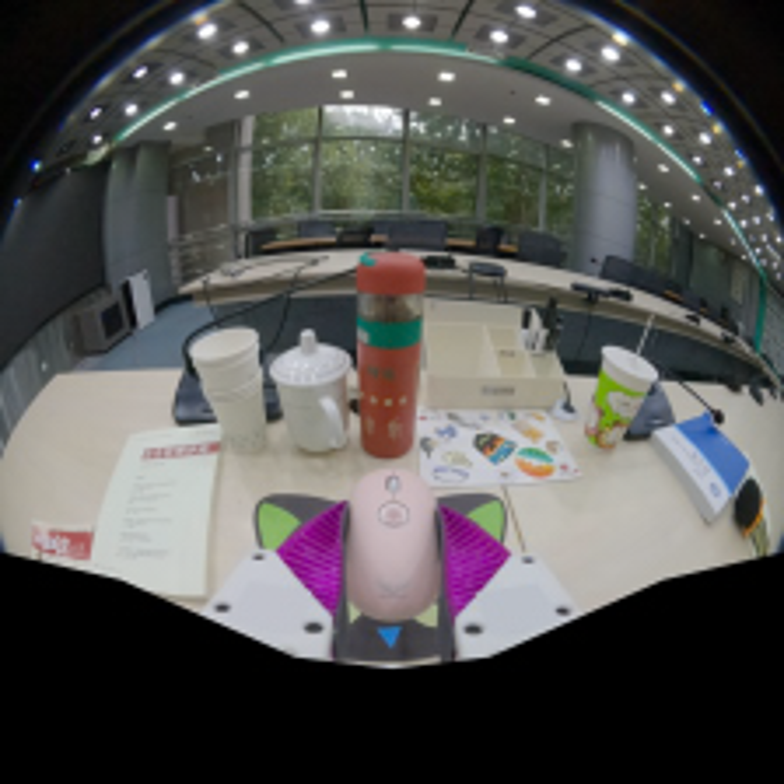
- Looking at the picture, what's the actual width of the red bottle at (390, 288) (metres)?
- Around 0.057 m, I'd say.
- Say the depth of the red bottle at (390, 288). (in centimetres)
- Somewhere near 25.7 cm.
